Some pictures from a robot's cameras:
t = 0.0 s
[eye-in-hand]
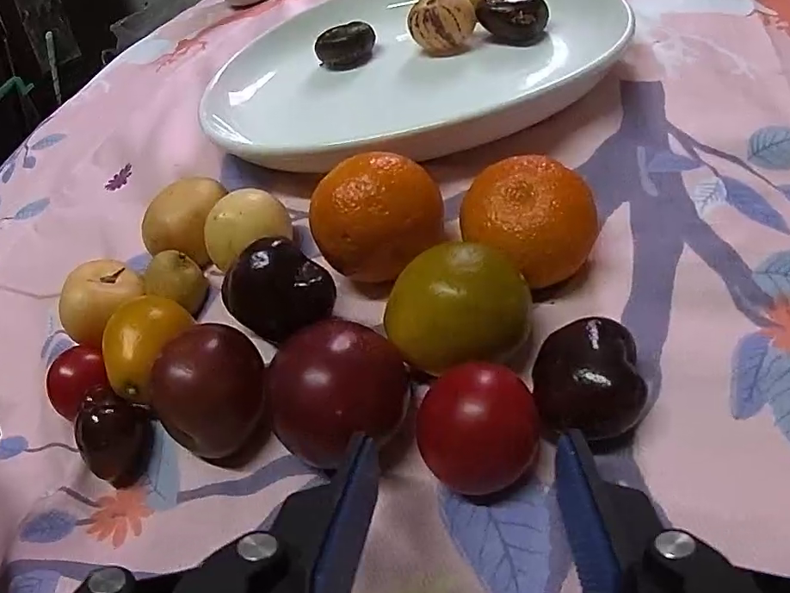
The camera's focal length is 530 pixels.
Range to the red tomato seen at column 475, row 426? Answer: Its depth is about 12.0 cm.
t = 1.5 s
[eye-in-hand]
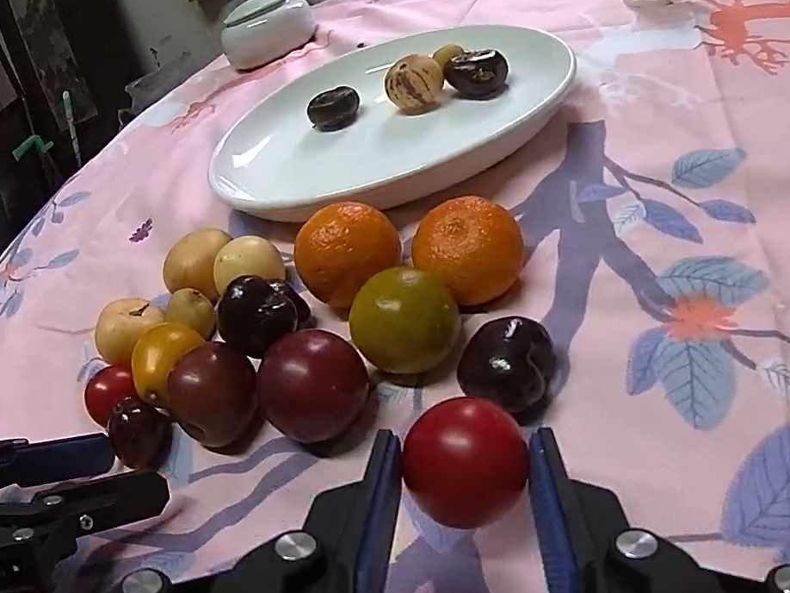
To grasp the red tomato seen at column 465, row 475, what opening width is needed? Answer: 3.0 cm wide.
